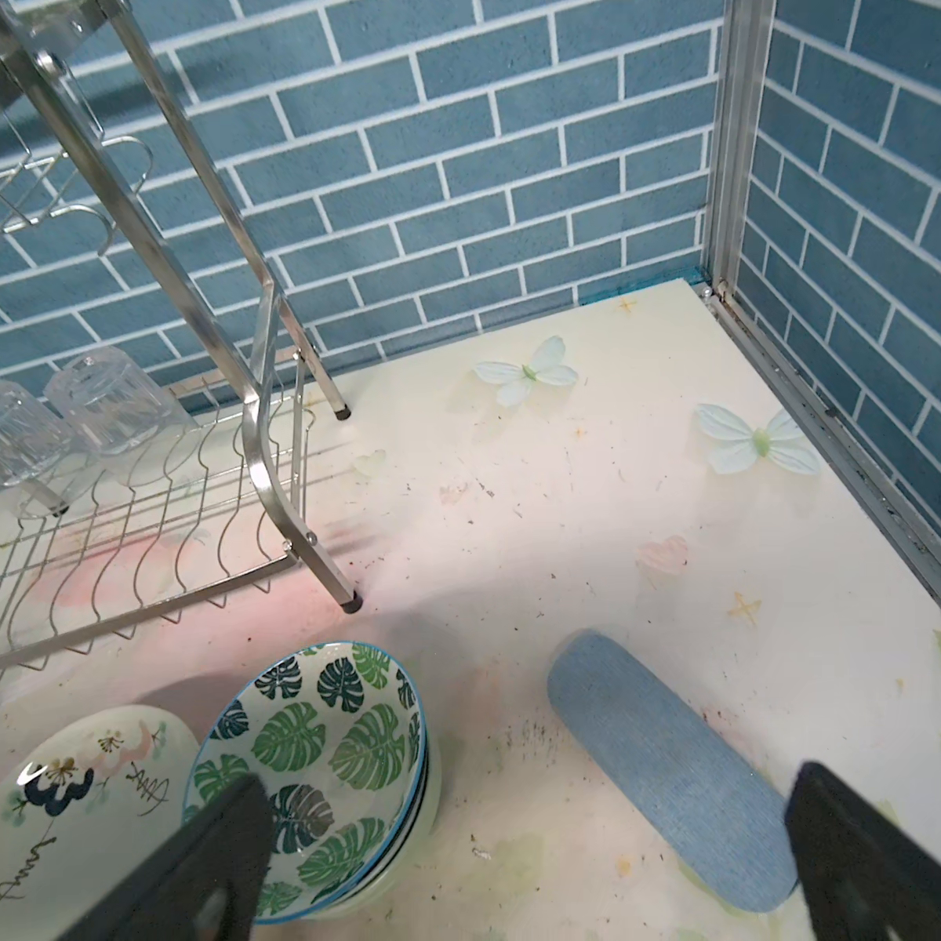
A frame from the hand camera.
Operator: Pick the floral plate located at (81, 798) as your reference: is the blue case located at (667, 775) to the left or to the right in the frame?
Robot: Right.
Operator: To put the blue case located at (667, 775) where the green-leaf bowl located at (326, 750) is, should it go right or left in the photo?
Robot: Left.
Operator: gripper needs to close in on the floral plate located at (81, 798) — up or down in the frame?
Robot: Down.
